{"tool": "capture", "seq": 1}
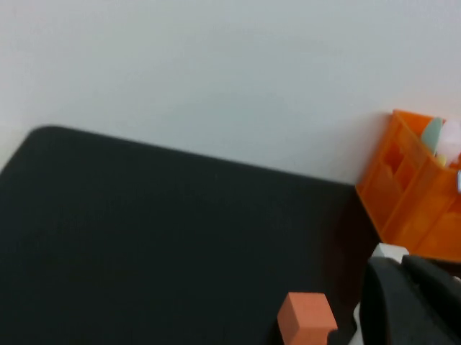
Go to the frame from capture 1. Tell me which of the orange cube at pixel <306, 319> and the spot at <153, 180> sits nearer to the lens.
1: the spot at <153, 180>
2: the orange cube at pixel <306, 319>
2
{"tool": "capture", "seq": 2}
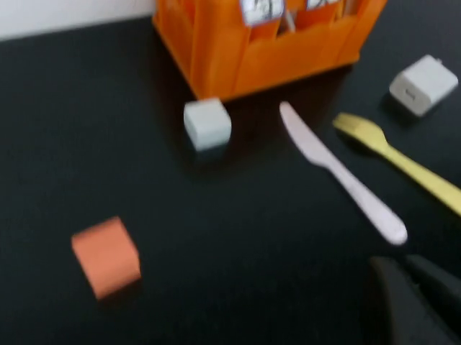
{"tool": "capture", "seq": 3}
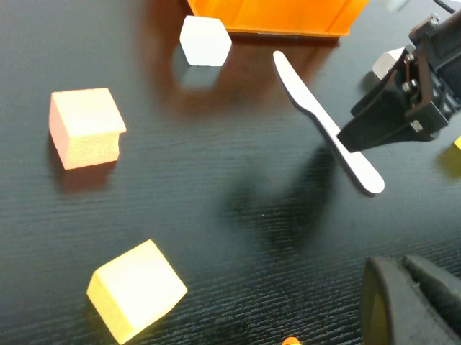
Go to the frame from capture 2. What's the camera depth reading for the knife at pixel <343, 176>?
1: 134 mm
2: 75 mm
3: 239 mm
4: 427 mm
4
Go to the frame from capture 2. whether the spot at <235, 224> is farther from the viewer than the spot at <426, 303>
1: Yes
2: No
1
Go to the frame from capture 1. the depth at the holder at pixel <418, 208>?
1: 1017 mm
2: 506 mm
2
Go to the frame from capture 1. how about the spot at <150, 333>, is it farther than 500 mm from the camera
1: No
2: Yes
1
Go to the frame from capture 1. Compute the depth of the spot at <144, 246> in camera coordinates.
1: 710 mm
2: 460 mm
2
